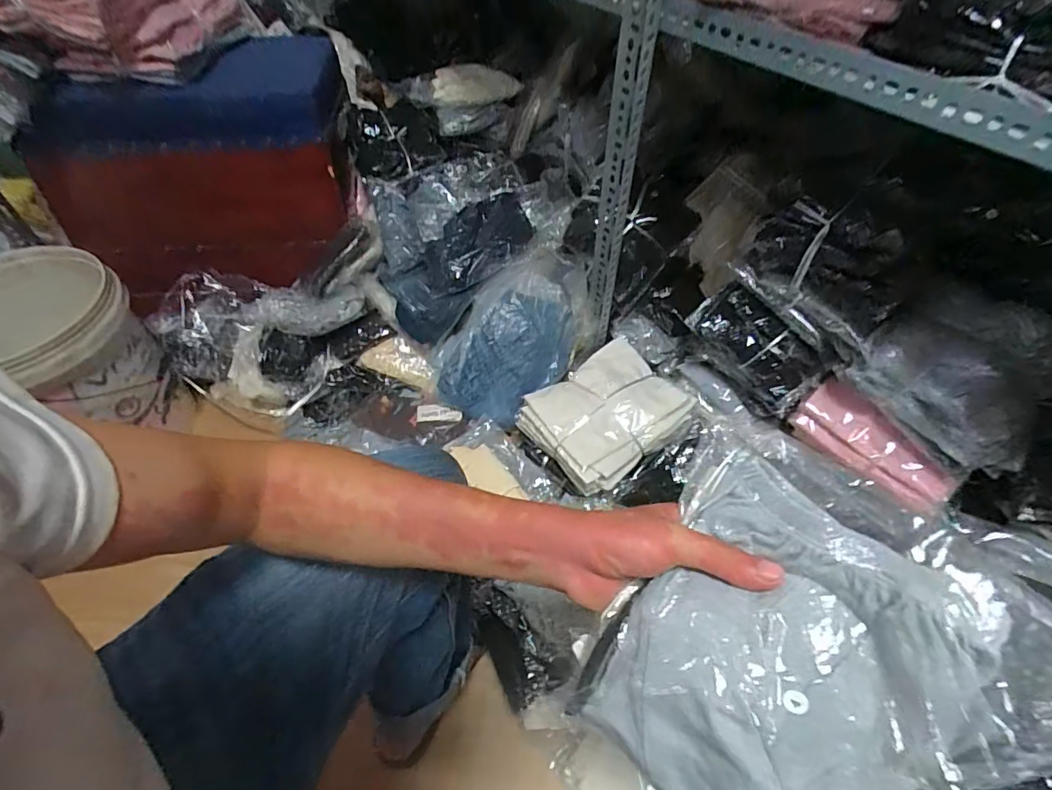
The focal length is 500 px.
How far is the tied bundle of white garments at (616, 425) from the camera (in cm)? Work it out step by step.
Opposite edges: (573, 484), (687, 391)
True span ≈ 28.5 cm
Span in pixels = √((687 - 573)² + (484 - 391)²) = 147 px
Distance = focal length × true span / span in pixels = 500 × 28.5 / 147 = 96.9 cm
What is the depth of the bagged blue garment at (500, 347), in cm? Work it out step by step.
Opposite edges: (572, 262), (464, 414)
True span ≈ 38.5 cm
Span in pixels = √((572 - 464)² + (414 - 262)²) = 186 px
Distance = focal length × true span / span in pixels = 500 × 38.5 / 186 = 103.5 cm
